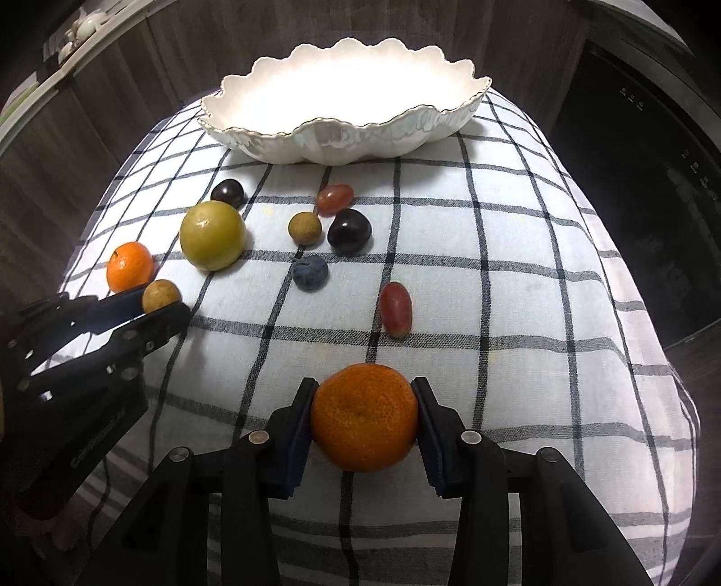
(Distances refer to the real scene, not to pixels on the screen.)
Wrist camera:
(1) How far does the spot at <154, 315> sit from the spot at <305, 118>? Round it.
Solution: 26 cm
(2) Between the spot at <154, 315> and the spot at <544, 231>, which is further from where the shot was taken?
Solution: the spot at <544, 231>
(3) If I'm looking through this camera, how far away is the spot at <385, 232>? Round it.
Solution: 18 cm
